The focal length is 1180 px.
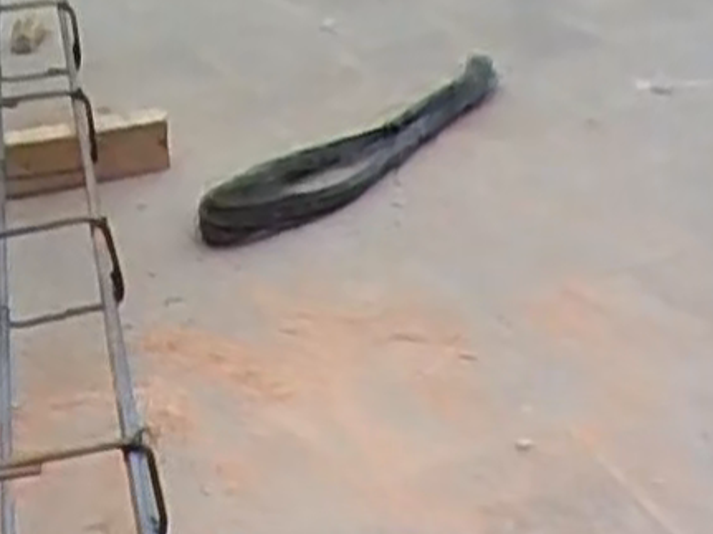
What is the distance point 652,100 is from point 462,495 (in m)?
0.648

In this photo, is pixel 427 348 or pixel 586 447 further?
pixel 427 348

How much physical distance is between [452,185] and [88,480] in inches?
19.32

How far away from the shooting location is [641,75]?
4.291 feet

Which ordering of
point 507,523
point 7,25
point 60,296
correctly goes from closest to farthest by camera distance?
point 507,523
point 60,296
point 7,25

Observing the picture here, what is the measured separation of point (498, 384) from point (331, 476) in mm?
145

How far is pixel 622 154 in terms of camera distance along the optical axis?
116.5 centimetres

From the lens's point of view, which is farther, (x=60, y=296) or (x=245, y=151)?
(x=245, y=151)

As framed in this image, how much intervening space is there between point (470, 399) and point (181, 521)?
0.233m

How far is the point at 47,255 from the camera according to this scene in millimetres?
999

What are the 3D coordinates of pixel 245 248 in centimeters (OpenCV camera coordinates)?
(-10.0, -1.6, 106.6)

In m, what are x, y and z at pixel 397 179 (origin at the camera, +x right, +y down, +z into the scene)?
(0.040, -0.084, 1.145)

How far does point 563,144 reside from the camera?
1.218 meters

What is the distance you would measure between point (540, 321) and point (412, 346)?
0.356 ft

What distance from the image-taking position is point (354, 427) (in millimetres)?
853

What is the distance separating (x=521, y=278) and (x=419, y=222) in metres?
0.119

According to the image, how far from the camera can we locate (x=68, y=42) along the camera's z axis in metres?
1.297

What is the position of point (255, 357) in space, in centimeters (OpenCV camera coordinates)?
(-7.9, 7.1, 92.4)

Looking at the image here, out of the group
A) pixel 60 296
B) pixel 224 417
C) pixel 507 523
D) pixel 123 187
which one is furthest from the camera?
pixel 123 187

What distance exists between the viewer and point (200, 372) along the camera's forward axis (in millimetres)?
911

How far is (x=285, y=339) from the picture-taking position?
94.1 cm

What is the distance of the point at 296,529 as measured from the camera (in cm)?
75.6

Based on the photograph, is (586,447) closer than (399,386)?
Yes
